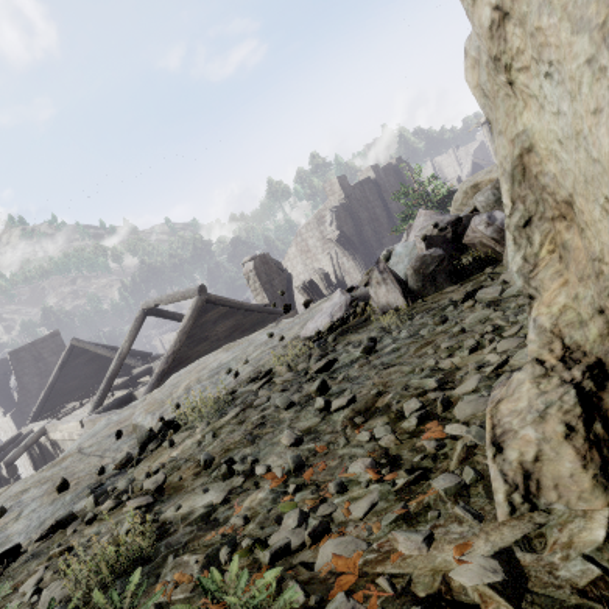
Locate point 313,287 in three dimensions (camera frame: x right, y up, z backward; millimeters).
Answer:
(351, 915, -29215)

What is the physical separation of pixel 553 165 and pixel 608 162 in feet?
1.11

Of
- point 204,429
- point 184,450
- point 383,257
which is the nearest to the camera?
point 184,450

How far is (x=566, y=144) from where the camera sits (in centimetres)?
135

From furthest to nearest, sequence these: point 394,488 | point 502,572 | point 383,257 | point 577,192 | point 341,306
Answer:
point 383,257 > point 341,306 > point 394,488 > point 577,192 > point 502,572

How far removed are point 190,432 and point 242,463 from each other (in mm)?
1053

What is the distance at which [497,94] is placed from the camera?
1641mm

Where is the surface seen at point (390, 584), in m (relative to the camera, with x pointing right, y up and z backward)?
(0.20, -0.68, -1.22)

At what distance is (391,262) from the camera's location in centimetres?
501

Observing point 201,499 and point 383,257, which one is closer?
point 201,499

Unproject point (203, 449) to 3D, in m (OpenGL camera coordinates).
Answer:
(-0.60, -0.85, -2.81)

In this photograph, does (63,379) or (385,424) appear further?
(63,379)

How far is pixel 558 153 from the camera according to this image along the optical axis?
4.67 feet

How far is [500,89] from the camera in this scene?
162 centimetres

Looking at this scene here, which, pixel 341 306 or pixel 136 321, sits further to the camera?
pixel 136 321

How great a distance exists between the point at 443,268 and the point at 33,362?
36960 millimetres

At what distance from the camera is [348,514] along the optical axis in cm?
157

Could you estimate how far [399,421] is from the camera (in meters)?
2.12

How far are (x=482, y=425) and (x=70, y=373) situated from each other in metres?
29.7

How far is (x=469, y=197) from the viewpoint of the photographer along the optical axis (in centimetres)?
750

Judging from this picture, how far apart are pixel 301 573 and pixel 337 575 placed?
12 centimetres

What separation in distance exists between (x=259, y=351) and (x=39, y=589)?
129 inches

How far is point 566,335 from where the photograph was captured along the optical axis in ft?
4.93
